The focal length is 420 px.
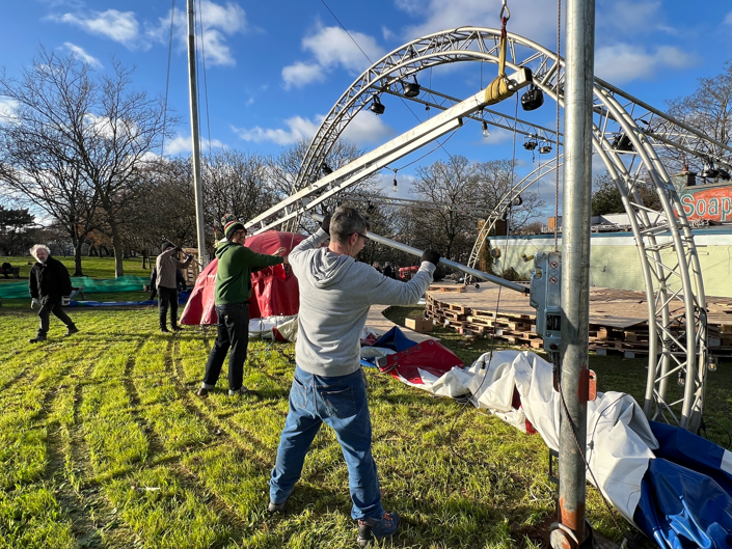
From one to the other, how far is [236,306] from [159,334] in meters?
4.96

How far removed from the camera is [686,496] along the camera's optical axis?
8.01ft

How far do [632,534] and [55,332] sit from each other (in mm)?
10544

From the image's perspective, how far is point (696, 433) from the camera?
159 inches

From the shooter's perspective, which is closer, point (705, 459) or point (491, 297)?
point (705, 459)

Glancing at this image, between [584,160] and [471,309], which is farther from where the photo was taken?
[471,309]

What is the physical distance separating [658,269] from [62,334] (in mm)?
10498

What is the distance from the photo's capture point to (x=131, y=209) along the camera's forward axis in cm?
2388

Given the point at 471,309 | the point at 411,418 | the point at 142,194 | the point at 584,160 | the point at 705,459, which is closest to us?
the point at 584,160

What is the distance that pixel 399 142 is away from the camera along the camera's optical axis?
5205mm

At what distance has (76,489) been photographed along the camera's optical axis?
10.4 feet

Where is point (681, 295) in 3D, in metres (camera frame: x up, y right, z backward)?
(-0.27, 4.06, -5.25)

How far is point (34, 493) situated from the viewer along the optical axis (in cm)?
306

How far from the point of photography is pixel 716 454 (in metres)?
2.92

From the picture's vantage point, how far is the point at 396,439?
3.98 metres

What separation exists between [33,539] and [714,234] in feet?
57.0

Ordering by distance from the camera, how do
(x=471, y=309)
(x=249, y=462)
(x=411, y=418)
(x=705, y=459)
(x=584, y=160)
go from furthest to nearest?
(x=471, y=309), (x=411, y=418), (x=249, y=462), (x=705, y=459), (x=584, y=160)

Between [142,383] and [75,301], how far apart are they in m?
11.0

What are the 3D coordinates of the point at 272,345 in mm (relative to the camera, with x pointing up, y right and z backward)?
(-1293, -1694, -7818)

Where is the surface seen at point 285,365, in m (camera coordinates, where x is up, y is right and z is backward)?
(-1.38, -1.21, -6.46)

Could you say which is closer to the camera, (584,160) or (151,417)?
(584,160)

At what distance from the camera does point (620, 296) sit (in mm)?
11391

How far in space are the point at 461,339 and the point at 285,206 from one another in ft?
15.6
